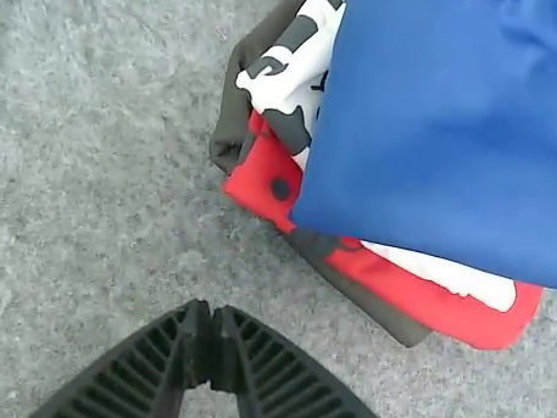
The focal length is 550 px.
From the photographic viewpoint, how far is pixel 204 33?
0.795 ft

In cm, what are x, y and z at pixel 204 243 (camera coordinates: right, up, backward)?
(-3.1, -1.4, -23.1)

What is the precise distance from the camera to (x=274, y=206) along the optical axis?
0.209m

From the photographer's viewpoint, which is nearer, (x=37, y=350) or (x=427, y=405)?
(x=37, y=350)

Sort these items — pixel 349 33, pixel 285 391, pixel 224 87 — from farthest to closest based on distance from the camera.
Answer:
pixel 224 87, pixel 349 33, pixel 285 391

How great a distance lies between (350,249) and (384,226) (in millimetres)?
30

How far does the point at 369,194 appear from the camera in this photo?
7.64 inches

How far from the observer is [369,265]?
8.73 inches

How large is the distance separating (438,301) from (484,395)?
0.076 meters

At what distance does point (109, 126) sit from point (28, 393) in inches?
4.27

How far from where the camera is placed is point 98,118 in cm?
22.2

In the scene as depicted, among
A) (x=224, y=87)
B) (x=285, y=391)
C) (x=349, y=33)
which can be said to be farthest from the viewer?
(x=224, y=87)

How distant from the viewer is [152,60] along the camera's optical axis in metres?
0.233

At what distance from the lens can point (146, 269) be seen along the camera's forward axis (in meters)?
0.222

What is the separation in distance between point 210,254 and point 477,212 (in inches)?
4.17

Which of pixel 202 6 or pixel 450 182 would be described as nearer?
pixel 450 182

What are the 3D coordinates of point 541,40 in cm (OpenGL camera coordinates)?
(10.1, 6.5, -21.9)

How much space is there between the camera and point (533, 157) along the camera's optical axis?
209mm

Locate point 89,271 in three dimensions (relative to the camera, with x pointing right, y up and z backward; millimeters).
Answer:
(-75, -25, -215)

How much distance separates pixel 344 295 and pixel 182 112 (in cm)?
10.8

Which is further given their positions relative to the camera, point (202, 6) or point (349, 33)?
point (202, 6)

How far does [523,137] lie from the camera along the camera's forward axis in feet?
0.684

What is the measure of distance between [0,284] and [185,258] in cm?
7.1
